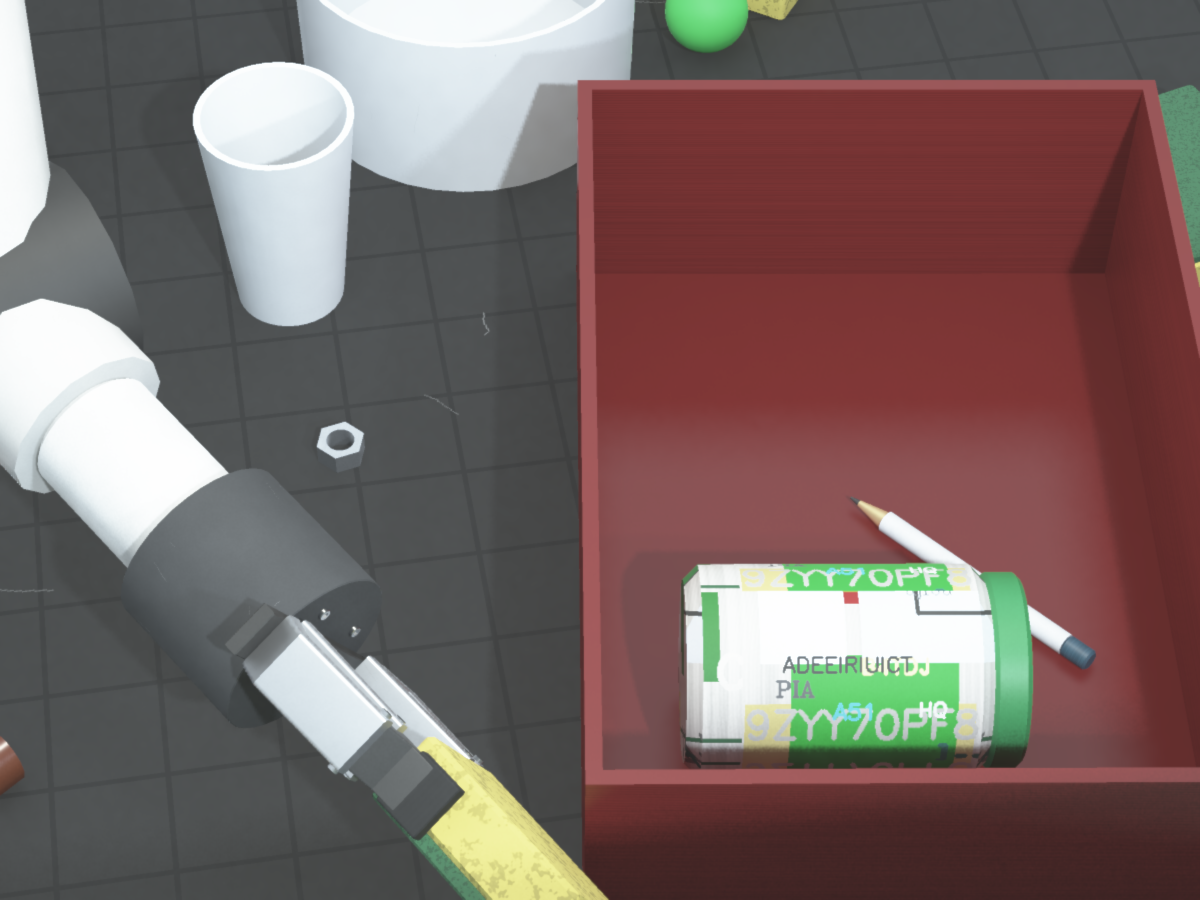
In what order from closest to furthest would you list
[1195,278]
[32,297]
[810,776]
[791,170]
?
[810,776] < [32,297] < [1195,278] < [791,170]

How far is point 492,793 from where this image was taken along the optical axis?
99.9cm

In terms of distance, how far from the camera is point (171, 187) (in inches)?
54.19

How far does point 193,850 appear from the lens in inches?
44.20

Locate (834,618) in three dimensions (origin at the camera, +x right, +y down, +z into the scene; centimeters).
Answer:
(9.2, 6.6, 109.2)

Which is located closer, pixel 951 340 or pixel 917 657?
pixel 917 657

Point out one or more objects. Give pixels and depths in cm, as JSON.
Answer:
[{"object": "cup", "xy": [286, 202], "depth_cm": 124.4}]

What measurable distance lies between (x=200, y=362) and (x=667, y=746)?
0.30 meters

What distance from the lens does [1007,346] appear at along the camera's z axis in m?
1.31

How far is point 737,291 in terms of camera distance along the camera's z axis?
132.9 cm

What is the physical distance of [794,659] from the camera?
108.6cm

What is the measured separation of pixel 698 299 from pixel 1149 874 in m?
0.39

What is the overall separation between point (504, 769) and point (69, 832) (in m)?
0.18

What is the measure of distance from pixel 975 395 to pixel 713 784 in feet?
1.13

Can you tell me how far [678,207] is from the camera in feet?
4.28

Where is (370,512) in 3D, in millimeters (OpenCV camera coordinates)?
(-102, 28, 1240)

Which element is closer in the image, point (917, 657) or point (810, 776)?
point (810, 776)

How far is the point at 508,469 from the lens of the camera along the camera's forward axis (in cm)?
125.8
